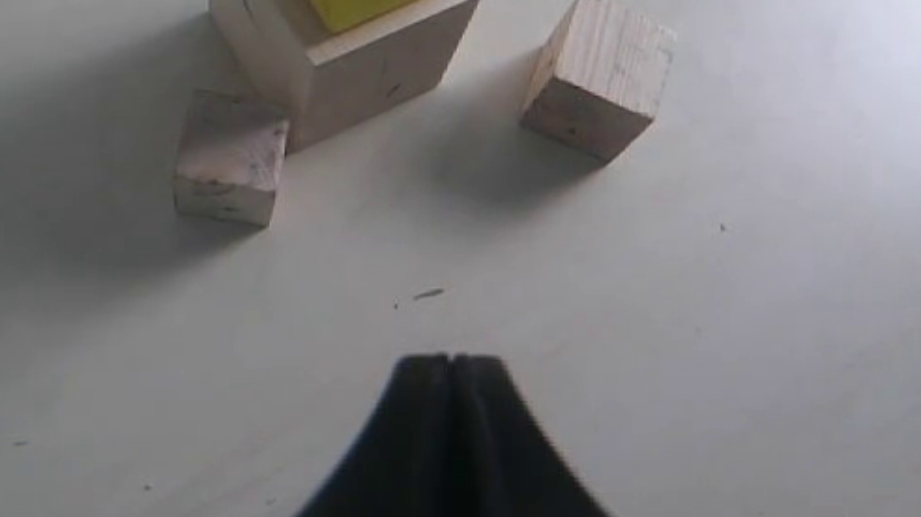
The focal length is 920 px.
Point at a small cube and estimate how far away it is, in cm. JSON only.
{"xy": [234, 135], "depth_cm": 35.9}
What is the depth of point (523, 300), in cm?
40.4
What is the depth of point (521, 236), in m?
0.415
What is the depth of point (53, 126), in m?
0.384
